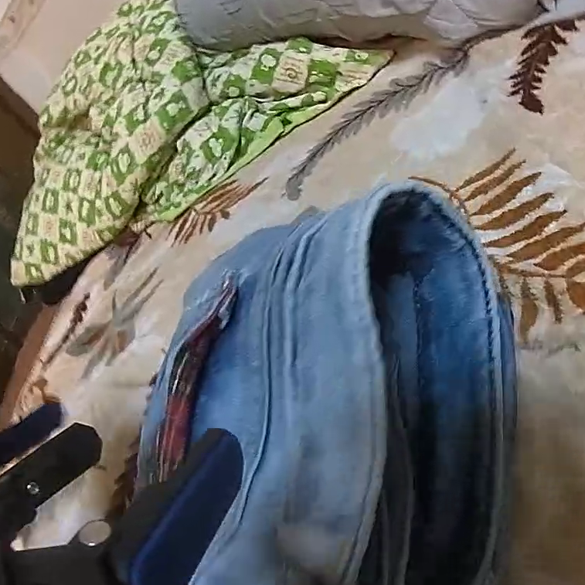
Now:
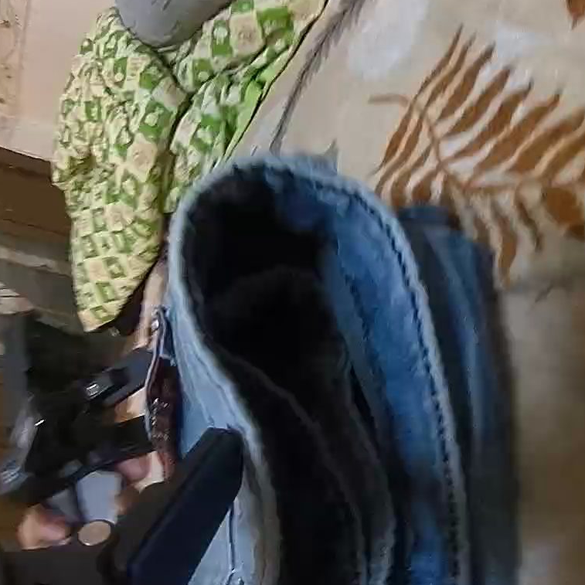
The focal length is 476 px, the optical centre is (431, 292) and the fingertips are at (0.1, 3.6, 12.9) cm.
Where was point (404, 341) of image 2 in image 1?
[471, 352]
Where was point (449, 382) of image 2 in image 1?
[503, 389]
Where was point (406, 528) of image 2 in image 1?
[426, 504]
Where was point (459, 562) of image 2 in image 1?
[490, 534]
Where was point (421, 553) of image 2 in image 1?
[443, 527]
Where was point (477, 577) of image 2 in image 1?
[497, 548]
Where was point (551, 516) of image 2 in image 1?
[540, 503]
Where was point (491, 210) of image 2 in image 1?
[520, 287]
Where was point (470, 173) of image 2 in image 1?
[504, 258]
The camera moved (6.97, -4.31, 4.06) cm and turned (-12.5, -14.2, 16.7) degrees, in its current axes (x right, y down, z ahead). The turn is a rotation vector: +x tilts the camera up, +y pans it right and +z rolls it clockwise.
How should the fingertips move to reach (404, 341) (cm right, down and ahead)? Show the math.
Same point in image 1: (471, 352)
Lens distortion: small
Corrected for the turn = (471, 352) rotated by (12.5, 14.2, -16.7) degrees = (595, 216)
Disparity in x = 595 - 404 = 191 px
Pixels from centre = 595 - 431 = 164 px
Depth = (focal length × move right - pixels from centre × move ahead) / disparity = (476 × 6.97 - 164 × 4.06) / 191 = (3317.72 - 665.84) / 191 = 2651.88 / 191 = 13.9 cm
Right of the camera = (x - centre x) × depth / focal length = (404 - 431) × 13.9 / 476 = -0.8 cm
Down from the camera = (y - centre y) × depth / focal length = (341 - 292) × 13.9 / 476 = 1.4 cm
Offset = (right, down, depth) - fingertips = (-0.8, 1.4, 13.9) - (0.1, 3.6, 12.9) = (-0.9, -2.2, 1.0) cm
Between the fingers? no
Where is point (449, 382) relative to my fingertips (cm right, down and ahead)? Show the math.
Same point in image 1: (503, 389)
Lens distortion: small
Corrected for the turn = (503, 389) rotated by (12.5, 14.2, -16.7) degrees = (639, 244)
Disparity in x = 639 - 449 = 190 px
Pixels from centre = 639 - 431 = 208 px
Depth = (focal length × move right - pixels from centre × move ahead) / disparity = (476 × 6.97 - 208 × 4.06) / 190 = (3317.72 - 844.48) / 190 = 2473.24 / 190 = 13.0 cm
Right of the camera = (x - centre x) × depth / focal length = (449 - 431) × 13.0 / 476 = 0.5 cm
Down from the camera = (y - centre y) × depth / focal length = (382 - 292) × 13.0 / 476 = 2.5 cm
Offset = (right, down, depth) - fingertips = (0.5, 2.5, 13.0) - (0.1, 3.6, 12.9) = (0.4, -1.1, 0.1) cm
Between the fingers? maybe
